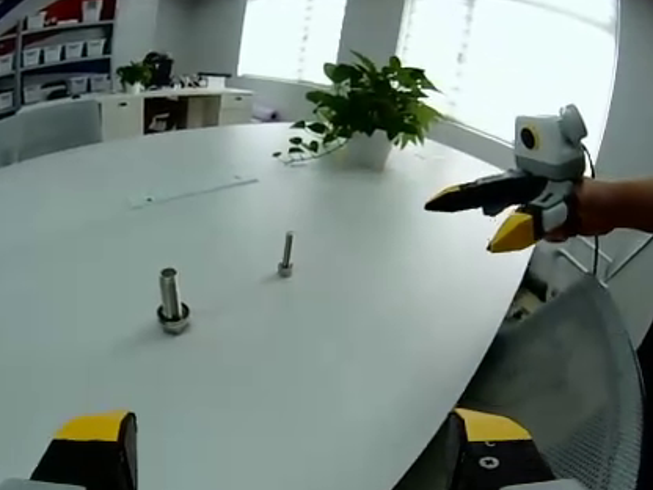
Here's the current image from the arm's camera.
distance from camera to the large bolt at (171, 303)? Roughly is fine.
29 centimetres

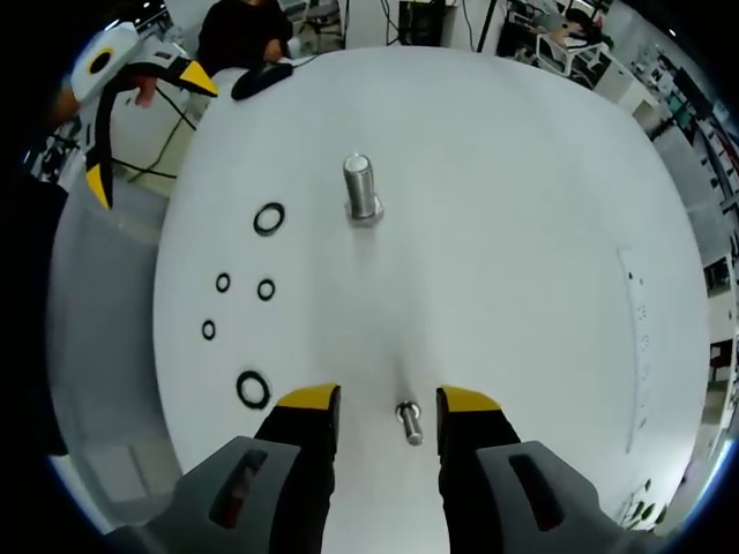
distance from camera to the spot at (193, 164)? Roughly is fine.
24 centimetres

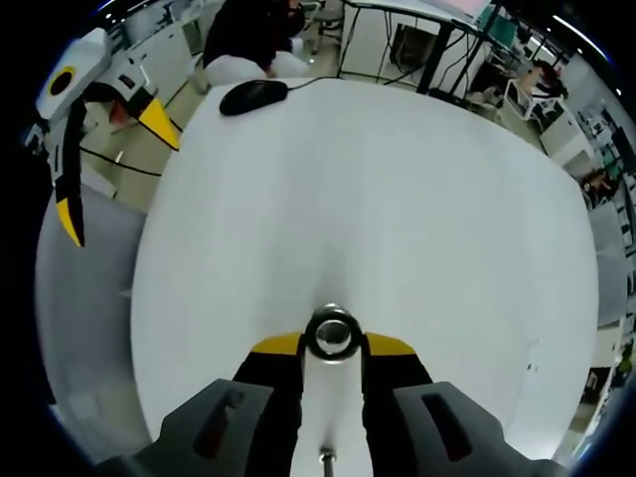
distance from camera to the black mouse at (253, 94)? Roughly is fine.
24 centimetres

